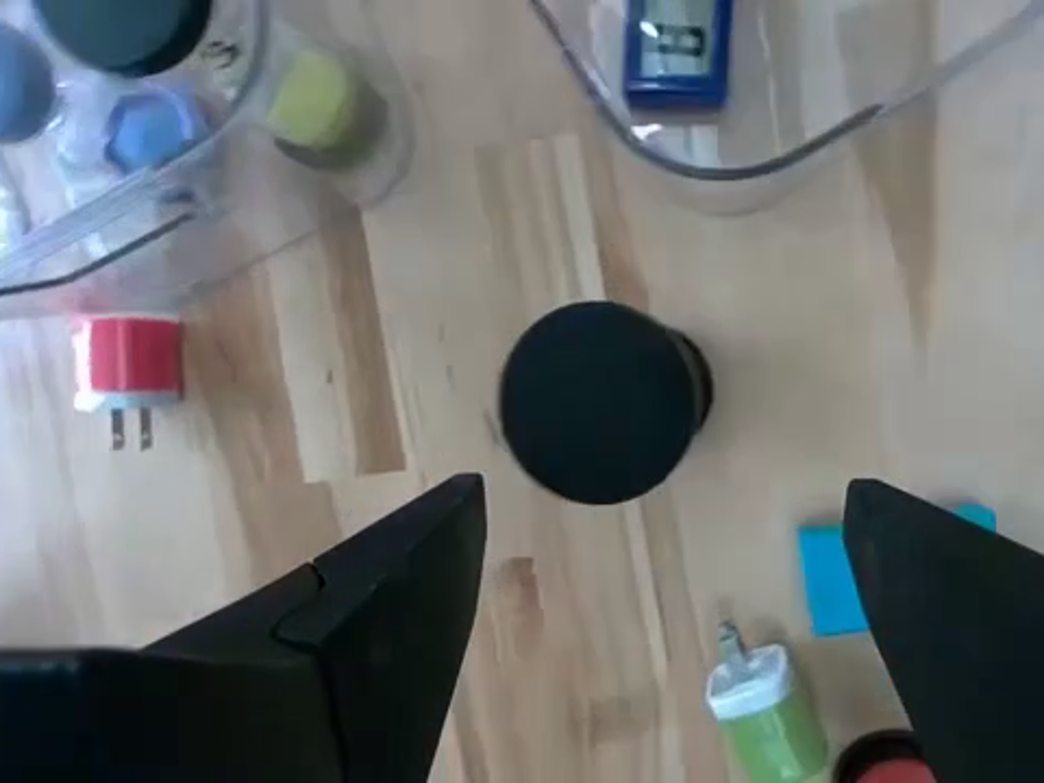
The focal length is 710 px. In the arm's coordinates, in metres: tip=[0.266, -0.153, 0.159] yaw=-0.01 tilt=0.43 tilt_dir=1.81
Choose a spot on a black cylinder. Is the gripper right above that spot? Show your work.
Black cylinder: at (597, 403)
Spot straight below the gripper: (676, 476)
Error right in the picture ≈ -0.016 m
Error up in the picture ≈ 0.021 m
Picture right, in the arm's axes = (cos(yaw), sin(yaw)) = (cos(-0.01), sin(-0.01)) = (1.000, -0.010)
Picture up, in the arm's axes = (-sin(yaw), cos(yaw)) = (0.010, 1.000)
Move = error right * picture right + error up * picture up = -0.016 * (1.000, -0.010) + 0.021 * (0.010, 1.000) = (-0.016, 0.021) m
Target = tip + move = (0.266, -0.153) + (-0.016, 0.021) = (0.250, -0.132) m
Distance to move = sqrt((-0.016)^2 + 0.021^2) = 0.026 m
Lined up (within 0.02 m)? 0.026 >= 0.02, so no
